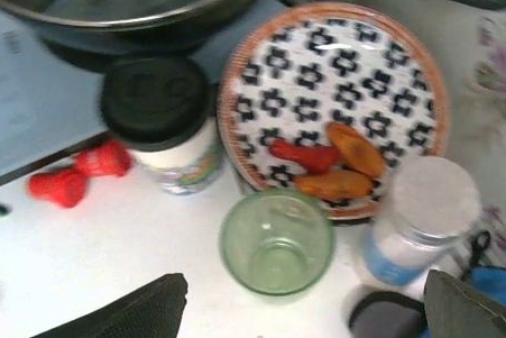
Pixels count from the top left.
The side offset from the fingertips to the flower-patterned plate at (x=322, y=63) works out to 0.9 inches to the right.
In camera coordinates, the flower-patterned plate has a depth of 16.6 inches.
